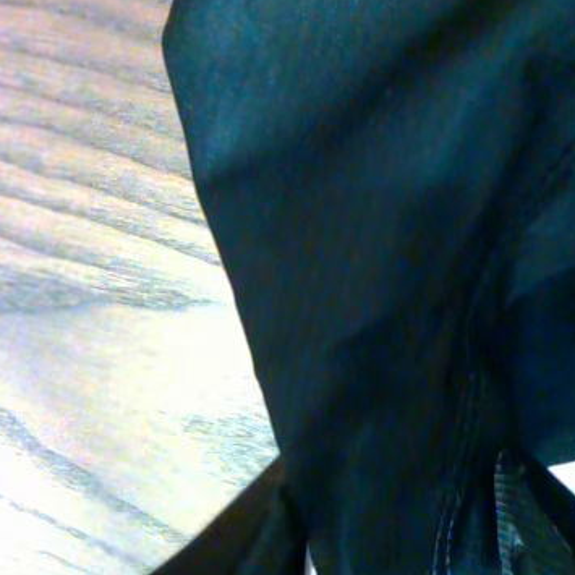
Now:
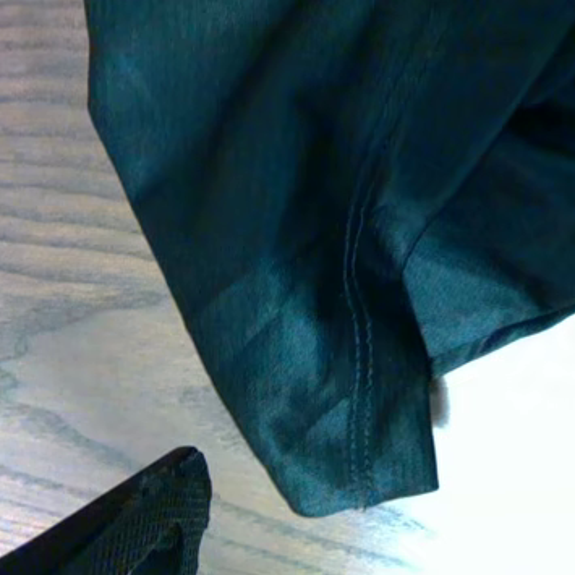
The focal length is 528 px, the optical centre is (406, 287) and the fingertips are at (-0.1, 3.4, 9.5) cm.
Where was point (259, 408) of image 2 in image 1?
[345, 507]
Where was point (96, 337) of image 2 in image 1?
[87, 333]
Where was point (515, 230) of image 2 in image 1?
out of view
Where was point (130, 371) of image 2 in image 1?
[125, 383]
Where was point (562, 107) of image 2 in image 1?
out of view
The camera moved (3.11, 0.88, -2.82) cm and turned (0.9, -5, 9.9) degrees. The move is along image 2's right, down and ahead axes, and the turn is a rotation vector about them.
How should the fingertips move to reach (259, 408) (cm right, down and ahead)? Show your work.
In image 1: (345, 507)
Lens distortion: small
Corrected for the turn = (345, 507) rotated by (-0.9, 5, -9.9) degrees = (430, 519)
Shift in x = 430 - 259 = 171 px
Pixels from centre = 430 - 406 = 24 px
Depth = (focal length · move right - pixels from centre · move ahead) / shift = (528 · 3.11 - 24 · (-2.82)) / 171 = (1642.08 - (-67.68)) / 171 = 1709.76 / 171 = 10.0 cm
Right of the camera = (x - centre x) · depth / focal length = (259 - 406) · 10.0 / 528 = -2.8 cm
Down from the camera = (y - centre y) · depth / focal length = (408 - 287) · 10.0 / 528 = 2.3 cm
Offset = (right, down, depth) - fingertips = (-2.8, 2.3, 10.0) - (-0.1, 3.4, 9.5) = (-2.7, -1.1, 0.5) cm
Between the fingers? maybe
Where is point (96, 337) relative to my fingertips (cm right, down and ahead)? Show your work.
In image 1: (87, 333)
Lens distortion: small
Corrected for the turn = (87, 333) rotated by (-0.9, 5, -9.9) degrees = (159, 387)
Shift in x = 159 - 96 = 63 px
Pixels from centre = 159 - 406 = -247 px
Depth = (focal length · move right - pixels from centre · move ahead) / shift = (528 · 3.11 - (-247) · (-2.82)) / 63 = (1642.08 - 696.54) / 63 = 945.54 / 63 = 15.0 cm
Right of the camera = (x - centre x) · depth / focal length = (96 - 406) · 15.0 / 528 = -8.8 cm
Down from the camera = (y - centre y) · depth / focal length = (337 - 287) · 15.0 / 528 = 1.4 cm
Offset = (right, down, depth) - fingertips = (-8.8, 1.4, 15.0) - (-0.1, 3.4, 9.5) = (-8.7, -2.0, 5.5) cm
Between the fingers? no
